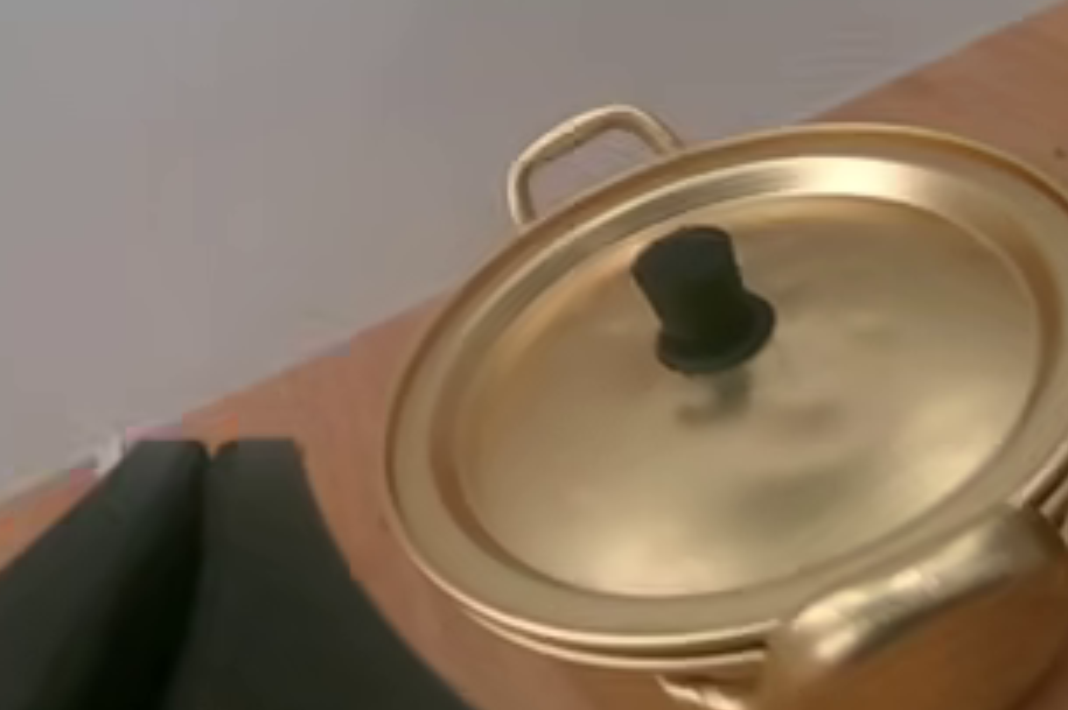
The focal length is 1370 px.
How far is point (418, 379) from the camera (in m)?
0.355
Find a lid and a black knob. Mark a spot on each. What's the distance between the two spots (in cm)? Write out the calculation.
Lid: at (674, 431), depth ≈ 29.5 cm
Black knob: at (719, 327), depth ≈ 29.8 cm
Difference in the image plane ≈ 2.5 cm
Depth difference = 29.8 - 29.5 = 0.3 cm
Straight-line distance = √(difference in the image plane² + depth difference²) = √(2.5² + 0.3²) = 2.5 cm
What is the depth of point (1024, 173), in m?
0.315
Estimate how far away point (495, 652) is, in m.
0.367
